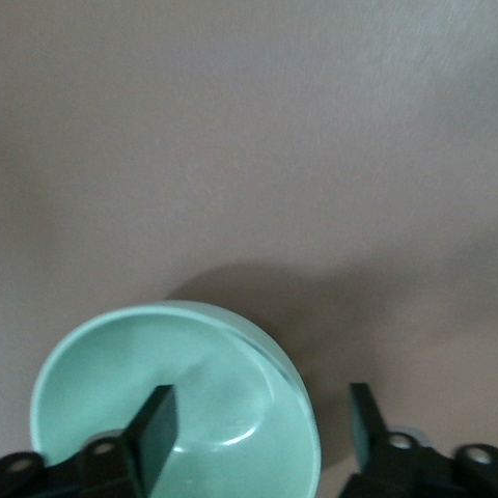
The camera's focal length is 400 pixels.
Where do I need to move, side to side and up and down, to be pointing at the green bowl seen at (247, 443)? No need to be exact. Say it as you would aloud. one centimetre left and four centimetres down
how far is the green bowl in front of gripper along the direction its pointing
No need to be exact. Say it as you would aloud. four centimetres
